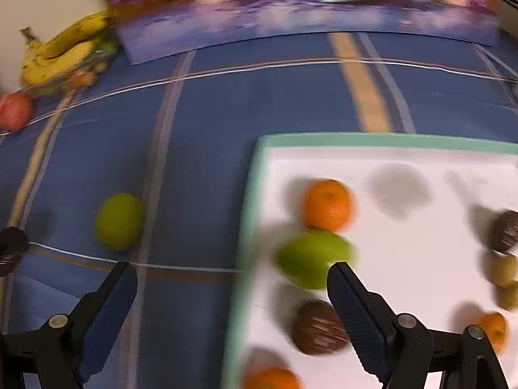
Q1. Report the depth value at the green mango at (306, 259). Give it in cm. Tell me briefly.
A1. Around 15.2 cm.

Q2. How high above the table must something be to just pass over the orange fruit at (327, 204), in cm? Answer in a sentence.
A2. It reaches 3.1 cm.

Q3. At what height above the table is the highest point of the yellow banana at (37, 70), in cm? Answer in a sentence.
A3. It reaches 10.6 cm.

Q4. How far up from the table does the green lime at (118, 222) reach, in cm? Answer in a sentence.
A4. It's 3.0 cm tall.

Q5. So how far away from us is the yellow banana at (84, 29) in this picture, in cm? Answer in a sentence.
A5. That's 31.8 cm.

